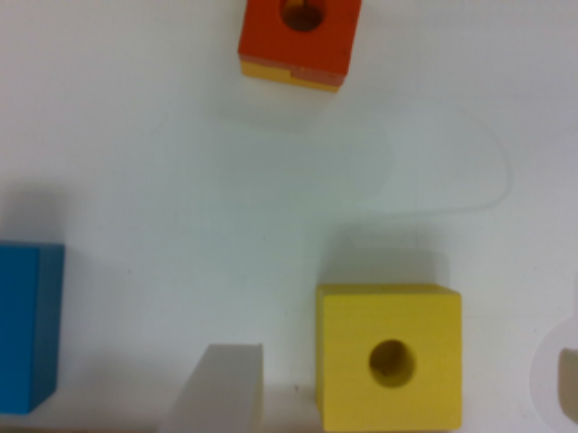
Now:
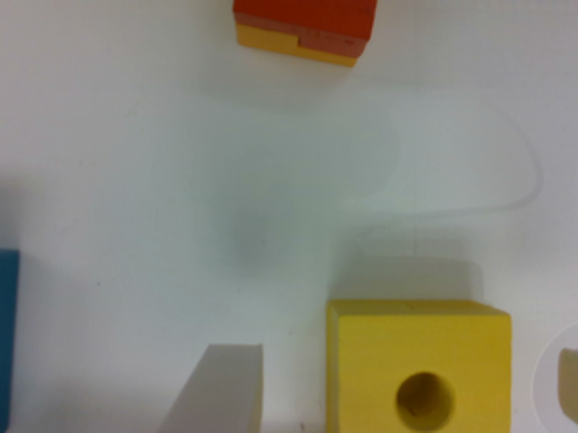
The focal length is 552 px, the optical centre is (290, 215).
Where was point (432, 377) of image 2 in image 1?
[399, 344]
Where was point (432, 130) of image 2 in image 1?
[402, 144]
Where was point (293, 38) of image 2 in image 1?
[287, 72]
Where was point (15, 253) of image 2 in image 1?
[61, 247]
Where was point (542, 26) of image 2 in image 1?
[494, 57]
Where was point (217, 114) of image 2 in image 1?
[225, 132]
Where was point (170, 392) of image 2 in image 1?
[188, 360]
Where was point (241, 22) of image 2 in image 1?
[244, 60]
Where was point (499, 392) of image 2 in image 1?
[452, 355]
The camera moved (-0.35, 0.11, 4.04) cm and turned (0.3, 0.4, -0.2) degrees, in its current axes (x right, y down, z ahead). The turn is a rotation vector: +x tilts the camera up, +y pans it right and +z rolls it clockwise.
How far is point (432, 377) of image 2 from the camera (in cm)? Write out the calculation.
Match in image 1: (399, 344)
Lens distortion: small
Corrected for the turn = (399, 344) rotated by (-0.3, -0.4, 0.2) degrees = (395, 347)
Parallax in x = 395 − 432 = -37 px
Pixels from centre = 395 − 290 = 105 px
Depth = (focal length × move right − pixels from centre × move ahead) ÷ parallax = (552 × (-0.35) − 105 × 4.04) ÷ (-37) = (-193.2 − 424.2) ÷ (-37) = -617.4 ÷ (-37) = 16.7 cm
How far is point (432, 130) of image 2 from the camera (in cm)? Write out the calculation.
Match in image 1: (402, 144)
Lens distortion: small
Corrected for the turn = (402, 144) rotated by (-0.3, -0.4, 0.2) degrees = (398, 147)
Parallax in x = 398 − 432 = -34 px
Pixels from centre = 398 − 290 = 108 px
Depth = (focal length × move right − pixels from centre × move ahead) ÷ parallax = (552 × (-0.35) − 108 × 4.04) ÷ (-34) = (-193.2 − 436.32) ÷ (-34) = -629.52 ÷ (-34) = 18.5 cm
